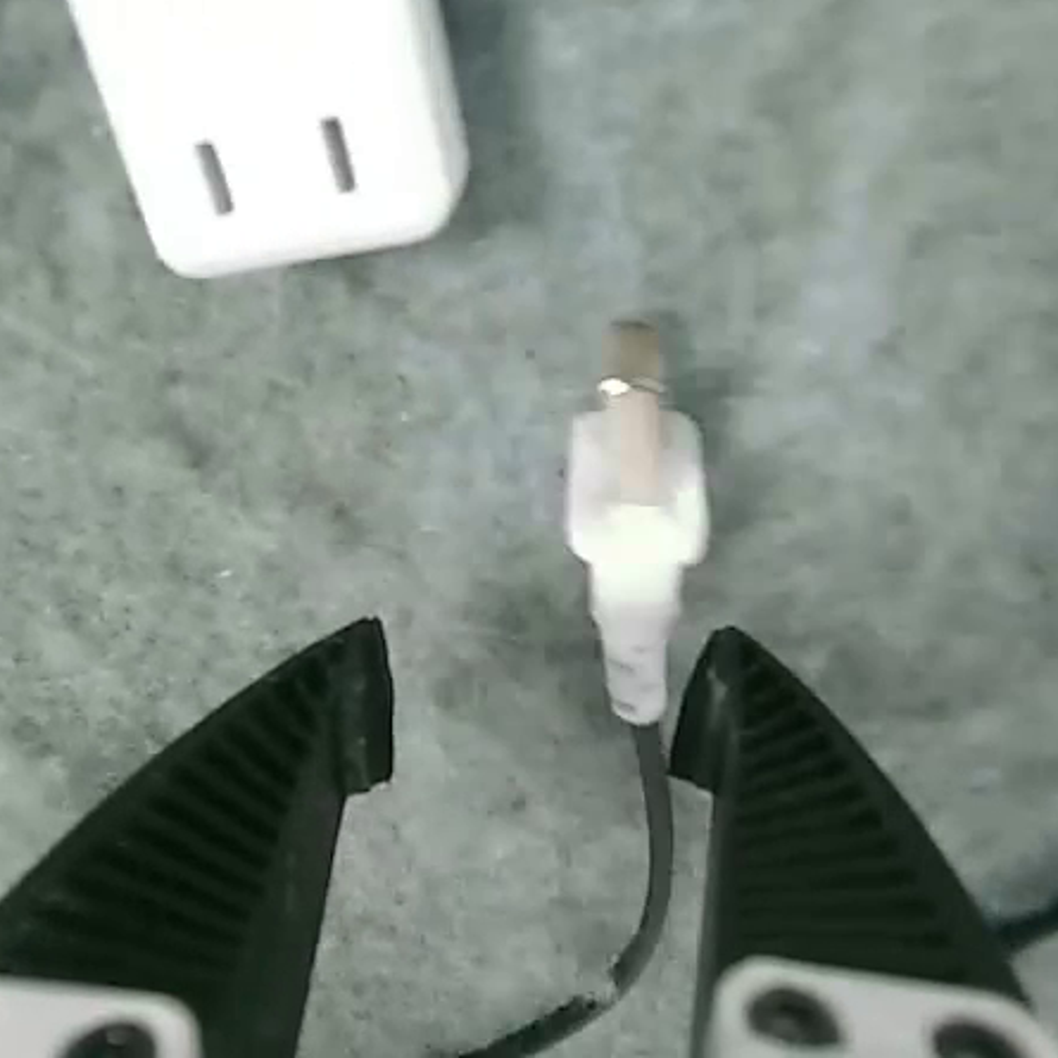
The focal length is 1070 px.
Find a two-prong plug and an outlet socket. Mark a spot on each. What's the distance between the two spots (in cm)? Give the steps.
Two-prong plug: pixel (638, 502), depth ≈ 11.4 cm
Outlet socket: pixel (269, 84), depth ≈ 9.3 cm
Gap in the image plane ≈ 5.1 cm
Depth gap = 11.4 − 9.3 = 2.1 cm
Distance = √(gap in the image plane² + depth gap²) = √(5.1² + 2.1²) = 5.5 cm
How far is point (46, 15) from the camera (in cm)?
11.1
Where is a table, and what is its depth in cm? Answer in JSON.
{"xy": [947, 203], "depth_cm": 11.3}
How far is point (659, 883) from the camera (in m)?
0.17
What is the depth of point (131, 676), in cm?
15.3
